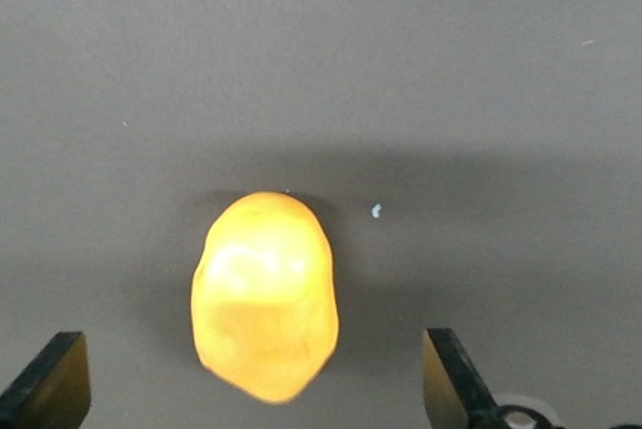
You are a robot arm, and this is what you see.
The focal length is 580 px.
The range from the camera to the potato at (264, 293) is 22.9 cm.
